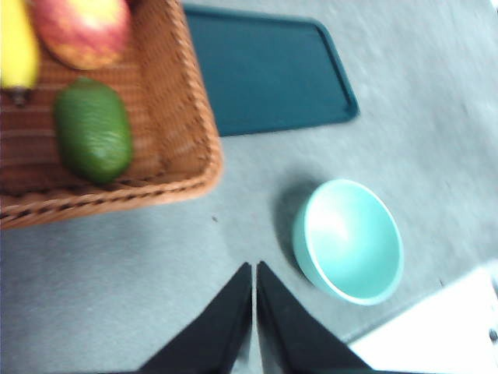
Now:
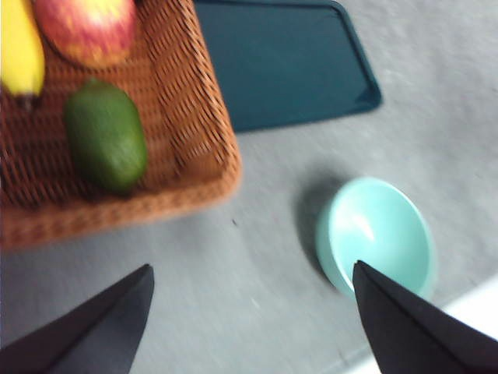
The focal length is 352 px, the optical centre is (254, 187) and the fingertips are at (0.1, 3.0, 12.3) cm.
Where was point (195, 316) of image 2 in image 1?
[173, 306]
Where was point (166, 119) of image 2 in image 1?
[153, 120]
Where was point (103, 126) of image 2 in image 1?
[90, 120]
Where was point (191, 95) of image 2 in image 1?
[178, 98]
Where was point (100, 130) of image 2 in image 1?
[87, 124]
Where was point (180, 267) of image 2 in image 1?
[160, 259]
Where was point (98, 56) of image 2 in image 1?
[90, 57]
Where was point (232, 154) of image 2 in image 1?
[215, 153]
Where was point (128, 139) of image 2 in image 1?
[114, 134]
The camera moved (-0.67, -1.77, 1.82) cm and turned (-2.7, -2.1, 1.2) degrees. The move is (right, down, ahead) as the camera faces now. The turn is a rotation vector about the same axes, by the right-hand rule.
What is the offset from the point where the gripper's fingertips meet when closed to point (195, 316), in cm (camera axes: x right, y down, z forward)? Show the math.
Same point in image 1: (173, 306)
Lens distortion: small
Corrected for the turn = (173, 306) rotated by (2.7, 2.1, -1.2) degrees = (190, 288)
Shift in y = 288 − 316 = -28 px
Pixels from centre = 288 − 187 = 101 px
Depth = (focal length × move down − pixels from centre × move ahead) / shift = (352 × (-1.77) − 101 × 1.82) / (-28) = (-623.04 − 183.82) / (-28) = -806.86 / (-28) = 28.8 cm
Right of the camera = (x − centre x) × depth / focal length = (195 − 254) × 28.8 / 352 = -4.8 cm
Down from the camera = (y − centre y) × depth / focal length = (316 − 187) × 28.8 / 352 = 10.6 cm
Offset = (right, down, depth) − fingertips = (-4.8, 10.6, 28.8) − (0.1, 3.0, 12.3) = (-4.9, 7.6, 16.5) cm
Between the fingers? no
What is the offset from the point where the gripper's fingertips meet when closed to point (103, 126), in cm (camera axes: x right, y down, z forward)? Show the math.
Same point in image 1: (90, 120)
Lens distortion: small
Corrected for the turn = (90, 120) rotated by (2.7, 2.1, -1.2) degrees = (102, 107)
Shift in y = 107 − 126 = -19 px
Pixels from centre = 107 − 187 = -80 px
Depth = (focal length × move down − pixels from centre × move ahead) / shift = (352 × (-1.77) − (-80) × 1.82) / (-19) = (-623.04 − (-145.6)) / (-19) = -477.44 / (-19) = 25.1 cm
Right of the camera = (x − centre x) × depth / focal length = (103 − 254) × 25.1 / 352 = -10.8 cm
Down from the camera = (y − centre y) × depth / focal length = (126 − 187) × 25.1 / 352 = -4.3 cm
Offset = (right, down, depth) − fingertips = (-10.8, -4.3, 25.1) − (0.1, 3.0, 12.3) = (-10.9, -7.3, 12.8) cm
Between the fingers? no
